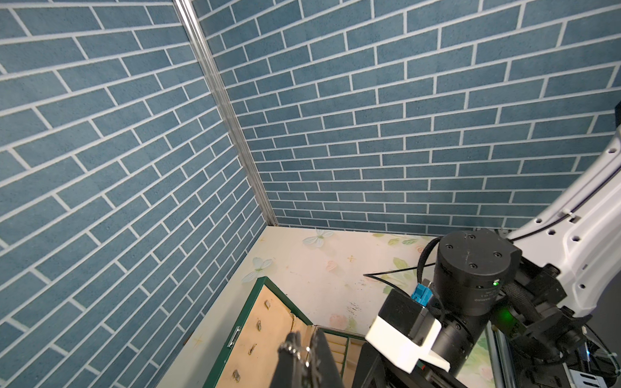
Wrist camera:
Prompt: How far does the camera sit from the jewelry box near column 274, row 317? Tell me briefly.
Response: Depth: 434 mm.

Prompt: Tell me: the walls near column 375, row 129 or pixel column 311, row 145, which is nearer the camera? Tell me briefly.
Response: Looks like the walls near column 375, row 129.

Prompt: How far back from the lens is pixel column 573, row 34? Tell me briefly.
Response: 429 mm.

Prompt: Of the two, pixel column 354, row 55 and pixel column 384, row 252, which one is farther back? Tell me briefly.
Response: Pixel column 384, row 252, by depth.

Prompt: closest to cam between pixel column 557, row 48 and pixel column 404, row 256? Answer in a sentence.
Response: That would be pixel column 557, row 48.

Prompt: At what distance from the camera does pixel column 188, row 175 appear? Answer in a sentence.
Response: Its depth is about 644 mm.

